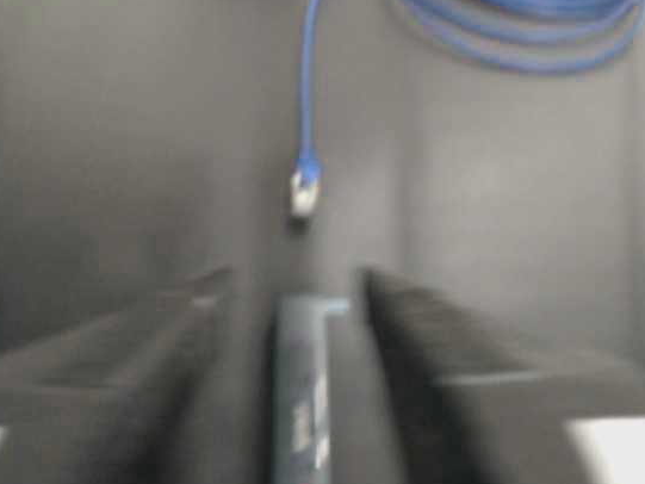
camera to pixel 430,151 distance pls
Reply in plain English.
25.3 centimeters from the camera.
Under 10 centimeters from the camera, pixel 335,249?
No
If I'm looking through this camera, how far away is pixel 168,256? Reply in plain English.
Somewhere near 22.3 centimeters.
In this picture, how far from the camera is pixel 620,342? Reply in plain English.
I'd estimate 23.2 centimeters.
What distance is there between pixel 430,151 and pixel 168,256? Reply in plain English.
I'd say 9.3 centimeters.
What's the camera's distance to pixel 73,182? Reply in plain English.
Estimated at 22.9 centimeters.
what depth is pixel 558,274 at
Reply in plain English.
Maybe 23.9 centimeters.
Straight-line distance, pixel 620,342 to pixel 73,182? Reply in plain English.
That's roughly 17.4 centimeters.
